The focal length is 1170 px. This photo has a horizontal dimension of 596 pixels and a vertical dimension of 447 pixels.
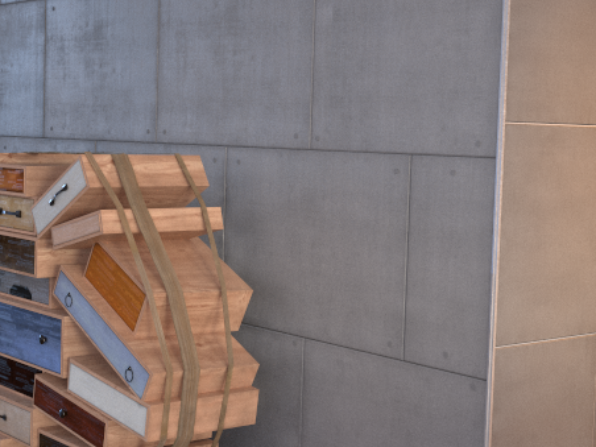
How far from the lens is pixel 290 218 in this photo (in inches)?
173

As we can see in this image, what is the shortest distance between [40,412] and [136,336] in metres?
0.68

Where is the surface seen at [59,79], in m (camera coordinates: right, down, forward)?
(-1.17, -0.70, 5.65)

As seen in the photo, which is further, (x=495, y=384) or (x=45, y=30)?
(x=45, y=30)

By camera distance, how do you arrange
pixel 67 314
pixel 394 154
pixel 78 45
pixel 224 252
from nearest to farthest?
1. pixel 394 154
2. pixel 67 314
3. pixel 224 252
4. pixel 78 45

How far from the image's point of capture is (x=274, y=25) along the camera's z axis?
4.42 metres

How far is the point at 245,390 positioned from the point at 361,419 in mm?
420

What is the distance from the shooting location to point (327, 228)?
13.9 ft

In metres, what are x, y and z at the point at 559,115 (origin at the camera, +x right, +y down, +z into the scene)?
(0.84, -0.35, 3.82)

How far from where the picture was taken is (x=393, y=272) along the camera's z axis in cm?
399

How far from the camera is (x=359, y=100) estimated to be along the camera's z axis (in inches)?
161

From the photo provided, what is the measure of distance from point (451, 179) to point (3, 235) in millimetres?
1782

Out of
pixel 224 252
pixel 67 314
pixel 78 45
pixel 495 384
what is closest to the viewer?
pixel 495 384

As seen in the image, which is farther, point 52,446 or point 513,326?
point 52,446

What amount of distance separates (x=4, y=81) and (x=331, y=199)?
2.61 meters

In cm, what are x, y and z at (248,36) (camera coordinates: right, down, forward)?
(-19, -73, 454)

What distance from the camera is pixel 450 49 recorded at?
3.78 meters

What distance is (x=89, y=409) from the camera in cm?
409

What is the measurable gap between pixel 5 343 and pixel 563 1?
245 centimetres

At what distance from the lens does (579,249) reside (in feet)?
13.0

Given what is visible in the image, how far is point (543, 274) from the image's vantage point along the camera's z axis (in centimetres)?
383

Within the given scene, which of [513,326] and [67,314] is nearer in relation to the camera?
[513,326]

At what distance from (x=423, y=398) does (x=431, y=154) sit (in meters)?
0.81
